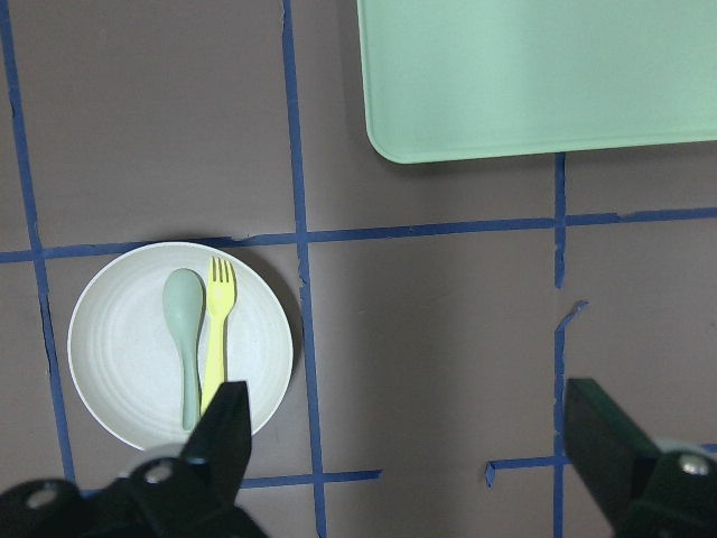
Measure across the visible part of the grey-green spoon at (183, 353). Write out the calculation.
Actual size ≈ 15.2 cm
Edges: (183, 269), (183, 427)
Size in pixels = 427 − 269 = 158 px
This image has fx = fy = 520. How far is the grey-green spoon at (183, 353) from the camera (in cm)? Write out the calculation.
Distance = focal length × actual size / size in pixels = 520 × 15.2 / 158 = 50.0 cm
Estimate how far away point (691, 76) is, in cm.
46.9
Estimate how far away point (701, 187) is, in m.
0.49
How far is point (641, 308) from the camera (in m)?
0.50
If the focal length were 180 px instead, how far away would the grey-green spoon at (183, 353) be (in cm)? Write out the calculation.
Distance = focal length × actual size / size in pixels = 180 × 15.2 / 158 = 17.3 cm
